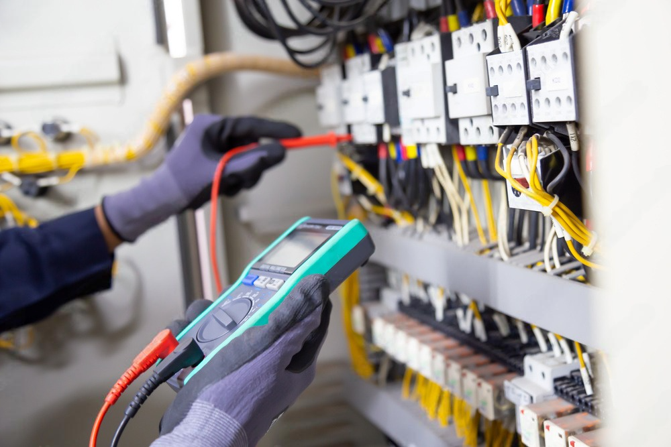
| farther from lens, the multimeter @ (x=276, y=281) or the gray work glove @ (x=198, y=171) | gray work glove |
